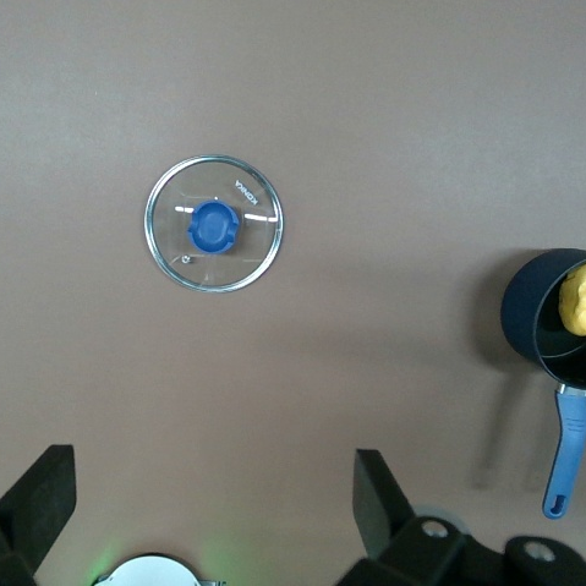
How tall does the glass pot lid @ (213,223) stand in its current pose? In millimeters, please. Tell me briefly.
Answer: The glass pot lid @ (213,223) stands 61 millimetres high.
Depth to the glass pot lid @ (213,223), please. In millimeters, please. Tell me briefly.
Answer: From the viewpoint of this photo, the glass pot lid @ (213,223) is 540 millimetres away.
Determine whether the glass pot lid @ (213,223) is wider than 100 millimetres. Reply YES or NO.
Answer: YES
